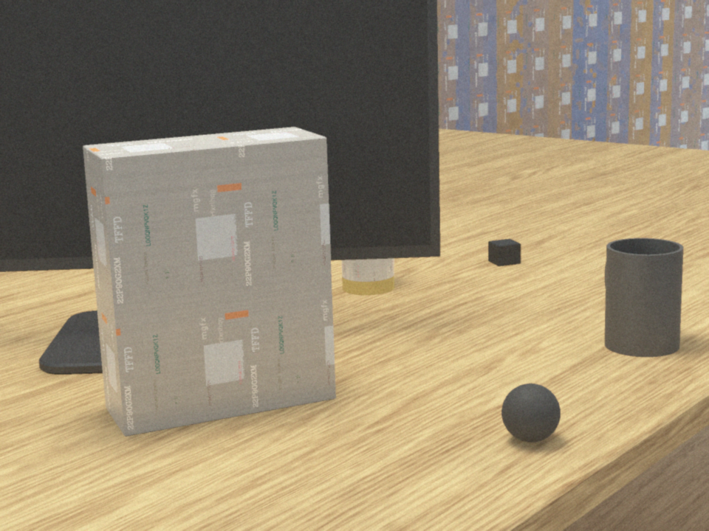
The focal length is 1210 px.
| the monitor at (215, 88) vs the ball at (531, 412) nearer camera | the ball |
| the box at (211, 275) observed depth | 91.9 cm |
| viewer distance to the block at (504, 252) | 137.8 cm |
| lens-to-pixel (125, 35) distance | 107.0 cm |
| depth difference (pixel (617, 68) farther than pixel (392, 211)) | 456.5 cm |
| distance camera to pixel (43, 234) | 111.3 cm |
